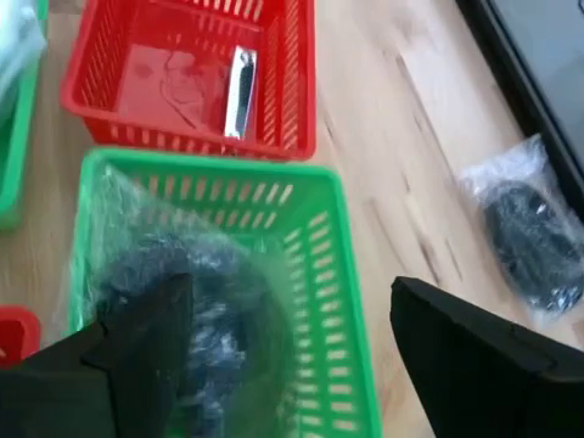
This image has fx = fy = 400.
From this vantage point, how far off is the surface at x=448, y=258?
0.274 m

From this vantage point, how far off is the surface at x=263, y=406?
0.158 m

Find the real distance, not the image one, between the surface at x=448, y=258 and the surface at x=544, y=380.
0.224 m

